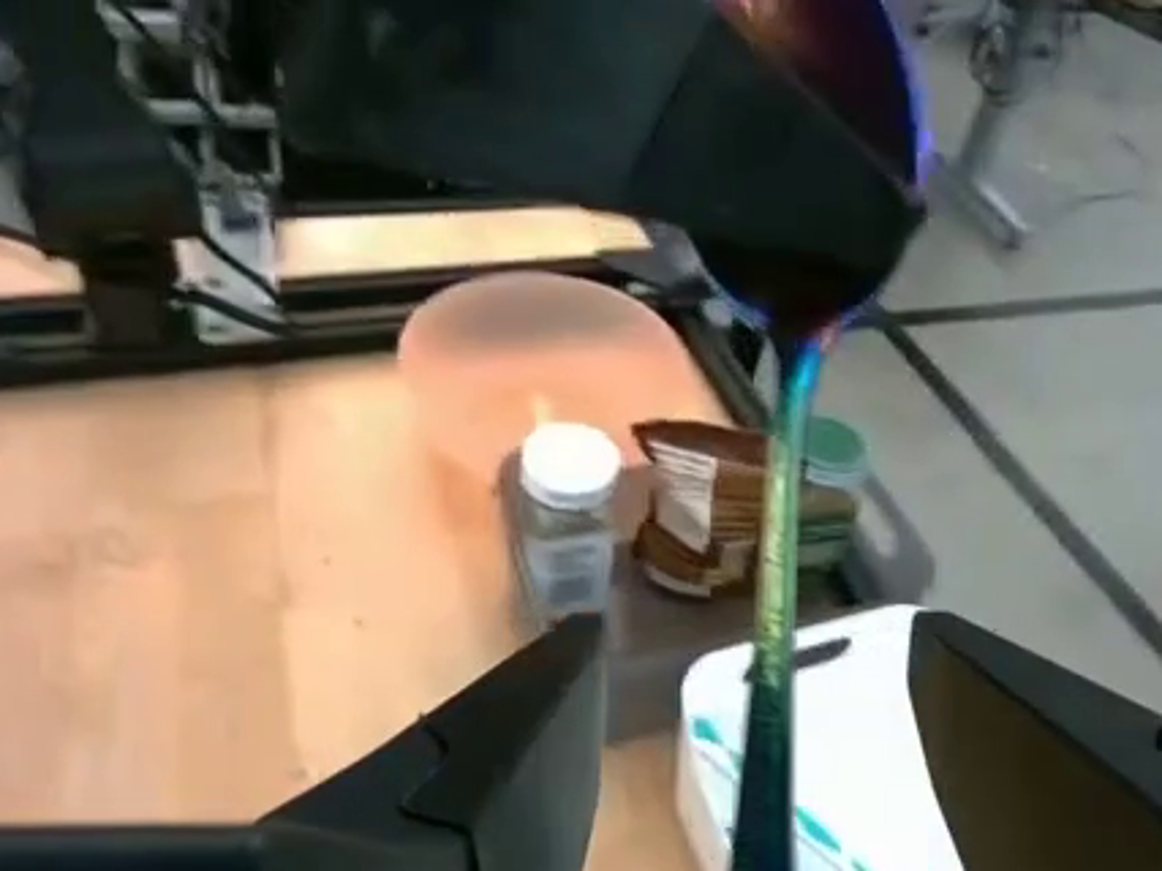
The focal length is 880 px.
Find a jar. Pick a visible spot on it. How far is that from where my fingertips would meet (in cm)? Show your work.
Where the fingertips would meet: pixel (756, 646), depth ~ 10.9 cm
Jar: pixel (572, 461), depth ~ 40.6 cm
Forward = object depth - fingertip depth = 40.6 - 10.9 = 29.7 cm
Right of the fingertips ~ -5.6 cm
Down from the fingertips ~ -3.5 cm
Straight-line distance = sqrt(forward**2 + right**2 + down**2) = sqrt(29.7**2 + (-5.6)**2 + (-3.5)**2) = 30.4 cm
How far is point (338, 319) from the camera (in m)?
0.60
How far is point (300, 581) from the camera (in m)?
0.47
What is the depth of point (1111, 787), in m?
0.07
